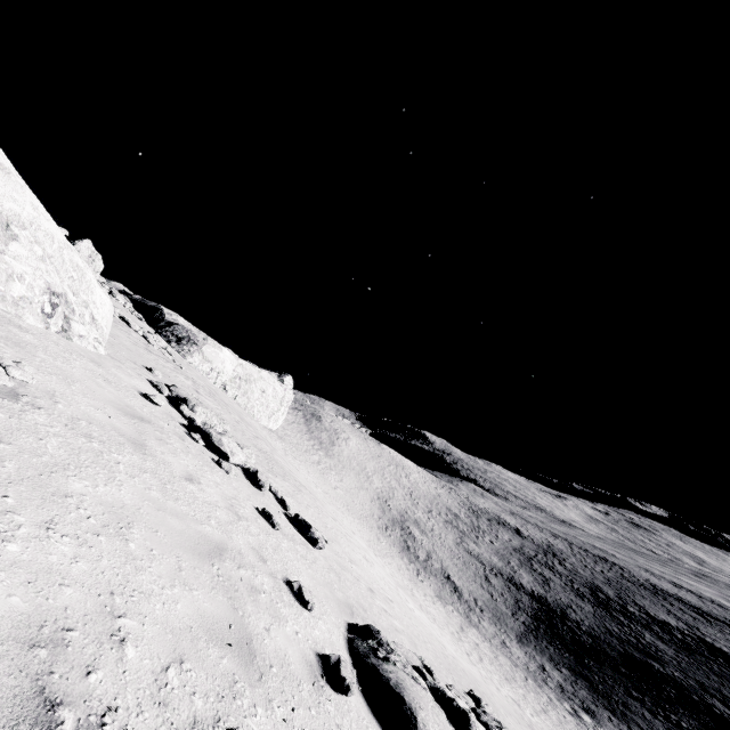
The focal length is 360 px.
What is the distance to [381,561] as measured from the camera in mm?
34062

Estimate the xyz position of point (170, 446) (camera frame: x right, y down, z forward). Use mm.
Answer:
(-4208, 1765, 7898)

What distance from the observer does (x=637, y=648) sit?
43500 millimetres

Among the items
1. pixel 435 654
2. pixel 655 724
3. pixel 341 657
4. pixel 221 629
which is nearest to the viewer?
pixel 221 629

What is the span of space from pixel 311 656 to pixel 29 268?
31.2 ft

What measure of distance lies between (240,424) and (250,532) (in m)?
16.1

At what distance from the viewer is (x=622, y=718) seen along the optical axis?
3045 centimetres

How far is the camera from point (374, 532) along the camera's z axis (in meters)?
45.7

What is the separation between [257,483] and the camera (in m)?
11.0

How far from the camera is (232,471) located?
9812mm

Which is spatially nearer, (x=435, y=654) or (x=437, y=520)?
(x=435, y=654)

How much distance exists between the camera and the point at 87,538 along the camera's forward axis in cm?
331

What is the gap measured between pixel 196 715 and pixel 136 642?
0.68 m

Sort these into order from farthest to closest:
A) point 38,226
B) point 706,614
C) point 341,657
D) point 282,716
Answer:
point 706,614
point 38,226
point 341,657
point 282,716

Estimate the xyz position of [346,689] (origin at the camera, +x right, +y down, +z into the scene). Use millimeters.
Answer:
(-227, 3917, 4406)

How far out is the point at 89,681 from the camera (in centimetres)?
222

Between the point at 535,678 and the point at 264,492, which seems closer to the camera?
the point at 264,492

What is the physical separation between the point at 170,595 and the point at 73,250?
10.5 m

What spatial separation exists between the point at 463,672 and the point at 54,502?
17288 millimetres

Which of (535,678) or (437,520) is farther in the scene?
(437,520)

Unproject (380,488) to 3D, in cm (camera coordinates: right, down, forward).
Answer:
(260, 2086, 6153)

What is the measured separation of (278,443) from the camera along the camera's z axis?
44188mm

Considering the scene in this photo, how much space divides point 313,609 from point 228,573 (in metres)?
1.84
